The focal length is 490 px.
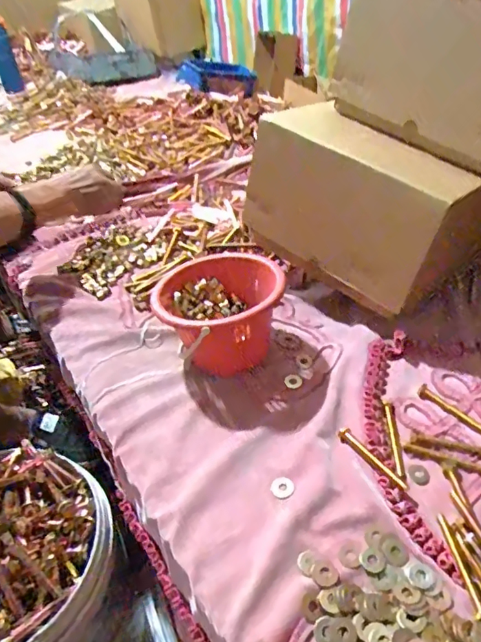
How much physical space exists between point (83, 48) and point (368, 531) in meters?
2.263

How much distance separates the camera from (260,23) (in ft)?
5.572

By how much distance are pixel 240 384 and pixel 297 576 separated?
255mm

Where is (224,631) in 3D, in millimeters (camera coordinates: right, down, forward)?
(-15, 290, 440)

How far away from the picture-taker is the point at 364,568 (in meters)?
0.469

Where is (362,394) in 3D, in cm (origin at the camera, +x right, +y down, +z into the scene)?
(15.9, 9.6, 63.0)

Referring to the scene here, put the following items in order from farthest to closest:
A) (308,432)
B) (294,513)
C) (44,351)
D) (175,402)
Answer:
1. (44,351)
2. (175,402)
3. (308,432)
4. (294,513)

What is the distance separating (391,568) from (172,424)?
305mm

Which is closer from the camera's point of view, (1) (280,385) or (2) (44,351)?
(1) (280,385)

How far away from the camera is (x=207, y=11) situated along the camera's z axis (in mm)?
1919

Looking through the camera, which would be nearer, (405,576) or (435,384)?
(405,576)

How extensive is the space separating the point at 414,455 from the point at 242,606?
0.259m

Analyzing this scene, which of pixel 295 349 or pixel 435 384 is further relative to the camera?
pixel 295 349

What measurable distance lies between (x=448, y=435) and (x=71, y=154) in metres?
1.017

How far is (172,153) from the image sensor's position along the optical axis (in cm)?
123.9

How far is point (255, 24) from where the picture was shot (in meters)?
1.744

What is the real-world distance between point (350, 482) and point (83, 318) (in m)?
0.497

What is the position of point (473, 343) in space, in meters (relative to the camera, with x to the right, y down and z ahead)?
(0.329, 0.033, 0.684)

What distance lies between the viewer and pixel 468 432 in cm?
58.4

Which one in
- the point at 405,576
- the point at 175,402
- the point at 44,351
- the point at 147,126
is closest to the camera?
the point at 405,576

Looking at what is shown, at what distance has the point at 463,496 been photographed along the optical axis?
0.518m

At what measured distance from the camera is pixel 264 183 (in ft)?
2.526

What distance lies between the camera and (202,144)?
1272 millimetres
